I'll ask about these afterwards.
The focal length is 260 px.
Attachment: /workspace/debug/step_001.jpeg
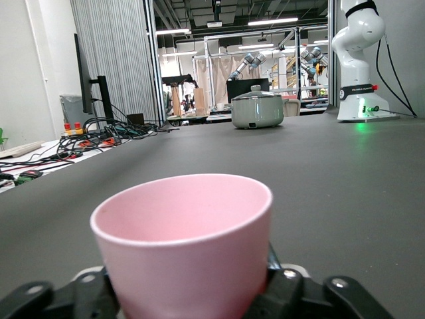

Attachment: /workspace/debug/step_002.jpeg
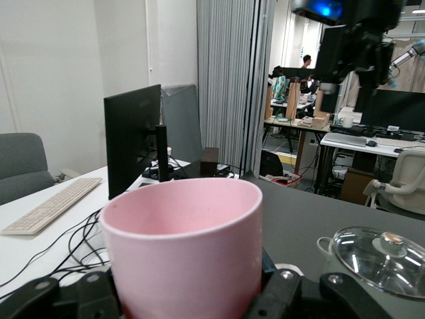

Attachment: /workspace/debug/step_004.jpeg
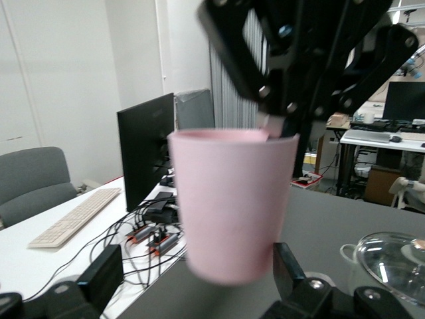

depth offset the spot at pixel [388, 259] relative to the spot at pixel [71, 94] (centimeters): -162.1
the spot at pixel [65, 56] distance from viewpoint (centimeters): 210.9
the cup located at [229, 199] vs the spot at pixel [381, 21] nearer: cup located at [229, 199]
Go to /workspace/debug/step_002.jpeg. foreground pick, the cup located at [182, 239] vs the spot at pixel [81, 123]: cup located at [182, 239]
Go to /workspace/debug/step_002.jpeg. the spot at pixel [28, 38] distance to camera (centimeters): 190.3
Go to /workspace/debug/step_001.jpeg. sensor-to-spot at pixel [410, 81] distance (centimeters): 99.9
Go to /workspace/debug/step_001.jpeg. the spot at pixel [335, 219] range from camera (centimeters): 25.2
